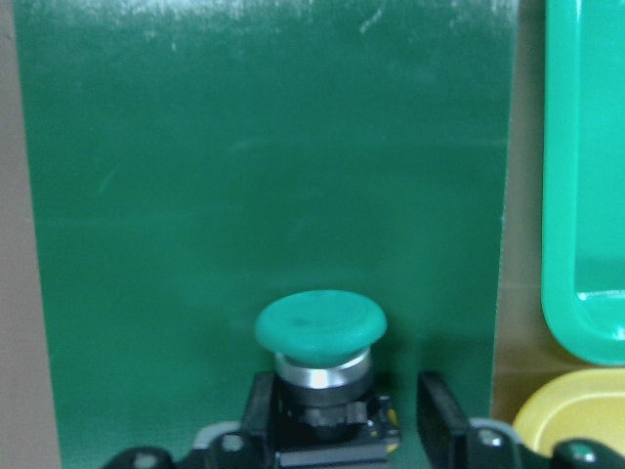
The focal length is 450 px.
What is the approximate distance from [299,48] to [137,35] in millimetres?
48

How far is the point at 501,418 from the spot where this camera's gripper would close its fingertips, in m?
0.118

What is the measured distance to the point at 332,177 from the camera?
141 mm

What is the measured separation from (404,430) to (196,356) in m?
0.076

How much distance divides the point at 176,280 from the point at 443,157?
0.093 meters

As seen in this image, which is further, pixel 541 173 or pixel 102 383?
pixel 541 173

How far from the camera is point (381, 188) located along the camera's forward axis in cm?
14.2

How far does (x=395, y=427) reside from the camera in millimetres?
129

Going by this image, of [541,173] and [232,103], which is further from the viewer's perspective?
[541,173]

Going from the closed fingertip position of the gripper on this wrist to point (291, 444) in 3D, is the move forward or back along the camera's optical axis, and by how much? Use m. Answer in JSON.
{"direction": "back", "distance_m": 0.033}

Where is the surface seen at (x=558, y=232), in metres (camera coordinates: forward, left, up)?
(0.190, -0.101, 0.000)

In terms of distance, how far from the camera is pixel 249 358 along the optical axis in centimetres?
15.0

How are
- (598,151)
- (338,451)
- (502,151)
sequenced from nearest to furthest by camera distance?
1. (338,451)
2. (502,151)
3. (598,151)

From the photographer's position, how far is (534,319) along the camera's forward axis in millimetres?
226

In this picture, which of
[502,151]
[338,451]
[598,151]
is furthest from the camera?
[598,151]

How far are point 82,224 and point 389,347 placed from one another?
4.17 inches

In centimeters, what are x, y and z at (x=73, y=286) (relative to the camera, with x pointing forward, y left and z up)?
(14.3, 7.8, -1.8)

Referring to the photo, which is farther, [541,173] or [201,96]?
[541,173]

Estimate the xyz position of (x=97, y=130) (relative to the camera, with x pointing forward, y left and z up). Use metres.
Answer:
(0.136, 0.067, 0.030)

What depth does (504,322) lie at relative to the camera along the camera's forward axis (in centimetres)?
22.6

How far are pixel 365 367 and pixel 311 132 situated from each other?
0.237ft

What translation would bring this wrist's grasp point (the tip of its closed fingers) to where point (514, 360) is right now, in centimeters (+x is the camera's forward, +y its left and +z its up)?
(6.9, -8.9, -0.5)

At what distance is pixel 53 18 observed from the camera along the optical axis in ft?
0.426

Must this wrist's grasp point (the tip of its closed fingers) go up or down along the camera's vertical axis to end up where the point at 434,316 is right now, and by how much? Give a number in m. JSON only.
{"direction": "up", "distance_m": 0.032}

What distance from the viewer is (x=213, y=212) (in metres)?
0.142

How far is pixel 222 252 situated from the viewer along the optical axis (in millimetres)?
144

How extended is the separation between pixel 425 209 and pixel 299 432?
77mm
